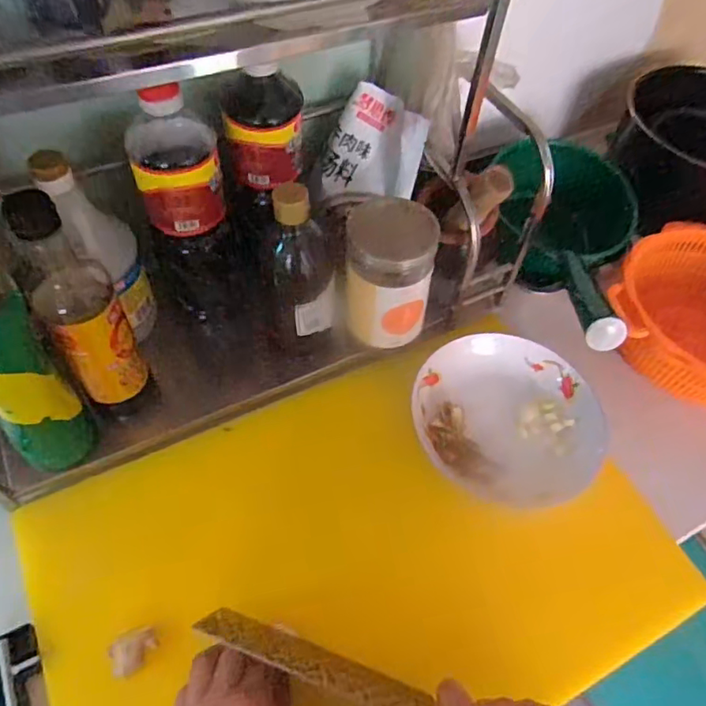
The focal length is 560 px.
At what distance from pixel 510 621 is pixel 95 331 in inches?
19.66

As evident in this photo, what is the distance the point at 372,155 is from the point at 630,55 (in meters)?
0.467

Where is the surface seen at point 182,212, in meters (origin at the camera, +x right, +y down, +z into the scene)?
(-0.151, -0.124, 0.495)

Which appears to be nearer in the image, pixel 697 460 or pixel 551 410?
pixel 551 410

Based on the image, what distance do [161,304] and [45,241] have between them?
0.723ft

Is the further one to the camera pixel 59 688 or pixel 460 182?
pixel 460 182

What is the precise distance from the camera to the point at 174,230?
0.507m

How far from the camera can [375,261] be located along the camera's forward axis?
0.518 m

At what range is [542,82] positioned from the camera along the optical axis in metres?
0.848

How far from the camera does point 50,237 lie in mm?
400

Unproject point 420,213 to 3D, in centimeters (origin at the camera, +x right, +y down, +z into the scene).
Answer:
(6.2, -12.9, 51.9)

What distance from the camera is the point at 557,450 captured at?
56.4 centimetres

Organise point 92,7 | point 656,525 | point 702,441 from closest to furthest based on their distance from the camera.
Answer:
point 92,7 < point 656,525 < point 702,441

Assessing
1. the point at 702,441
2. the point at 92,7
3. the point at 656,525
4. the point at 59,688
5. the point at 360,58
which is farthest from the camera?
the point at 702,441

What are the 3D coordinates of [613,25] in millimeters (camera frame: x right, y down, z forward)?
(356, -447, 768)

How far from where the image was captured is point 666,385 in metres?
0.618

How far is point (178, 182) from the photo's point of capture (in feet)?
1.569

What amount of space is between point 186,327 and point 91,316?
0.190 metres

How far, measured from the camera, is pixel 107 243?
0.488 m

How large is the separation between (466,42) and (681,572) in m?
0.534

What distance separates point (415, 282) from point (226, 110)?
8.85 inches

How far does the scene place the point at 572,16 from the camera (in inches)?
30.65

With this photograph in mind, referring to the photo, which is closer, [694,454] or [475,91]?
[475,91]
